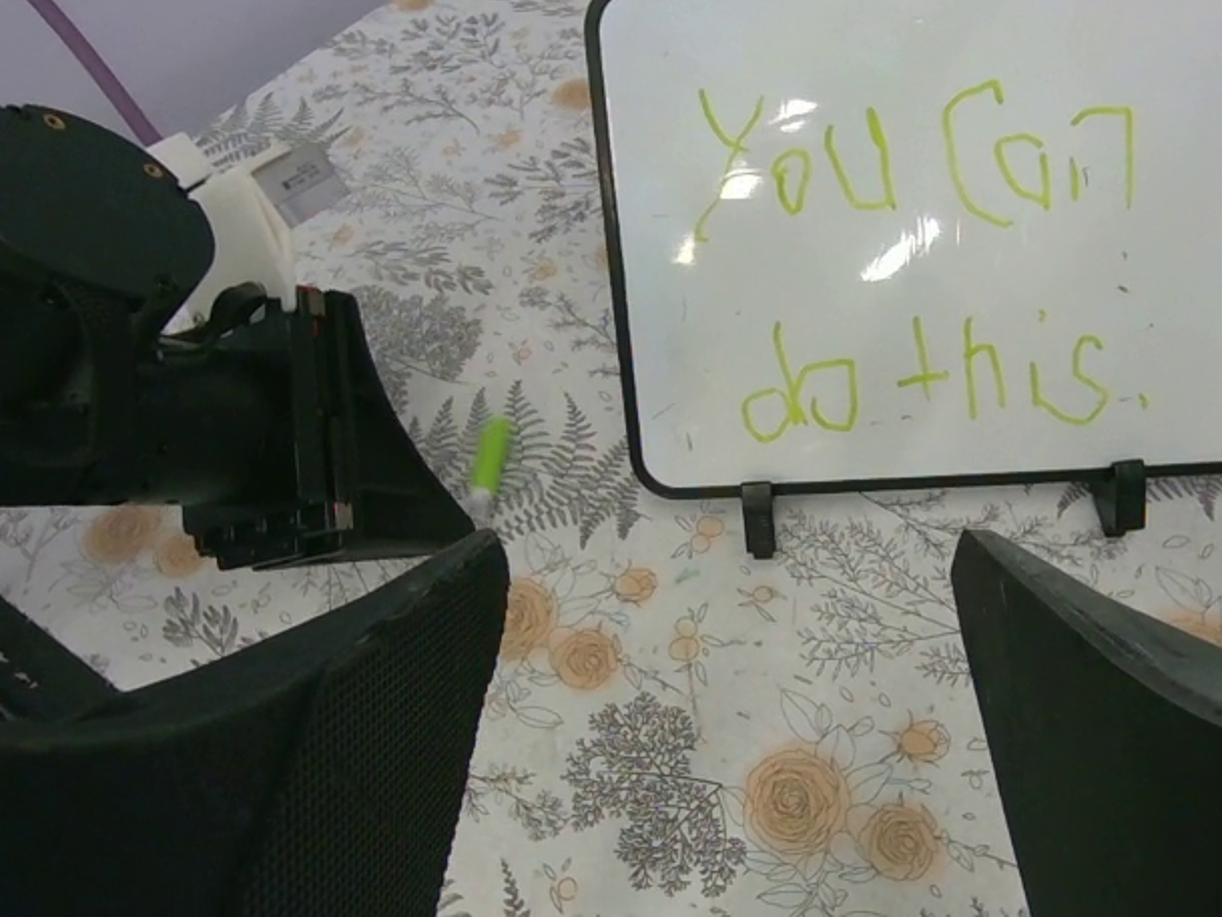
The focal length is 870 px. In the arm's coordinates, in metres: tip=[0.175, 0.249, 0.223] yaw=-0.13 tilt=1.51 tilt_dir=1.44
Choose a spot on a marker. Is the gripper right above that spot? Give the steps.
Marker: pixel (490, 446)
Spot straight below the gripper: (793, 840)
Offset right in the image ≈ -0.145 m
Offset up in the image ≈ 0.187 m
Image right, in the arm's axes = (cos(yaw), sin(yaw)) = (cos(-0.13), sin(-0.13)) = (0.992, -0.130)
Image up, in the arm's axes = (-sin(yaw), cos(yaw)) = (0.130, 0.992)
Move = offset right × image right + offset up × image up = -0.145 × (0.992, -0.130) + 0.187 × (0.130, 0.992) = (-0.120, 0.204) m
Target = tip + move = (0.175, 0.249) + (-0.120, 0.204) = (0.055, 0.453) m
Distance to move = √((-0.120)² + 0.204²) = 0.237 m
Lined up (within 0.02 m)? 0.237 ≥ 0.02, so no
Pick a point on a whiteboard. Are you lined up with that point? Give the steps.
Whiteboard: pixel (982, 175)
Spot straight below the gripper: (793, 840)
Offset right in the image ≈ 0.088 m
Offset up in the image ≈ 0.211 m
Image right, in the arm's axes = (cos(yaw), sin(yaw)) = (cos(-0.13), sin(-0.13)) = (0.992, -0.130)
Image up, in the arm's axes = (-sin(yaw), cos(yaw)) = (0.130, 0.992)
Move = offset right × image right + offset up × image up = 0.088 × (0.992, -0.130) + 0.211 × (0.130, 0.992) = (0.115, 0.198) m
Target = tip + move = (0.175, 0.249) + (0.115, 0.198) = (0.290, 0.447) m
Distance to move = √(0.115² + 0.198²) = 0.229 m
Lined up (within 0.02 m)? 0.229 ≥ 0.02, so no
